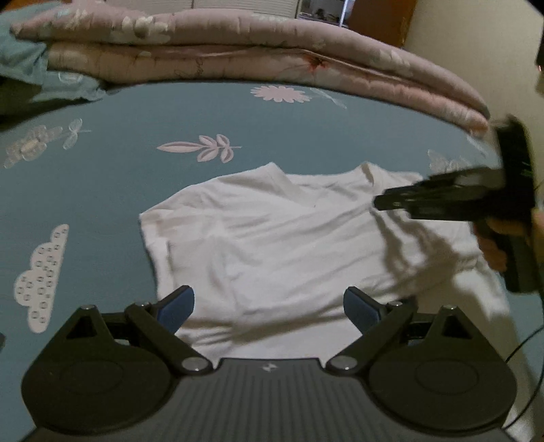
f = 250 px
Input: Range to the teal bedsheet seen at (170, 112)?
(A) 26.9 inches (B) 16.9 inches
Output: (B) 16.9 inches
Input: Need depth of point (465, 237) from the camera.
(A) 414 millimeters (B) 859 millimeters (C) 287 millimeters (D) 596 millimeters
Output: (C) 287 millimeters
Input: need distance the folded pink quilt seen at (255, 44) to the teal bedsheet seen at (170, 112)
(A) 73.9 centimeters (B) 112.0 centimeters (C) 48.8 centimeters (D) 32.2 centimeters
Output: (D) 32.2 centimeters
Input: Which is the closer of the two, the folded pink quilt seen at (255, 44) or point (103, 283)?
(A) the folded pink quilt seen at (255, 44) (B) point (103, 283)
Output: (B) point (103, 283)
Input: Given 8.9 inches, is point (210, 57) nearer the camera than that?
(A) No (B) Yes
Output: (A) No
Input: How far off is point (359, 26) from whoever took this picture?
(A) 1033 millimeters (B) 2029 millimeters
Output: (B) 2029 millimeters
